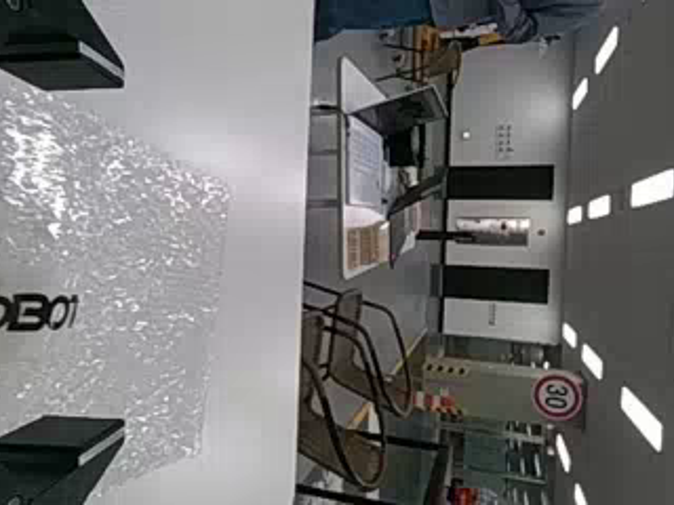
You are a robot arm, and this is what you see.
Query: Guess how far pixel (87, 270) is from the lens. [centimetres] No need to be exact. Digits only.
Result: 30
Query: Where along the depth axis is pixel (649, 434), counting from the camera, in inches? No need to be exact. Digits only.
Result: 169
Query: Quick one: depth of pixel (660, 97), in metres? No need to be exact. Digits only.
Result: 4.56
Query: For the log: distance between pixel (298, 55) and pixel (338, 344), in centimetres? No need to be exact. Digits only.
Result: 158
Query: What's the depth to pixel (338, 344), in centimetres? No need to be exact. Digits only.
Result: 207
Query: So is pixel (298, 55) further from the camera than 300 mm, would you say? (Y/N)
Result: Y
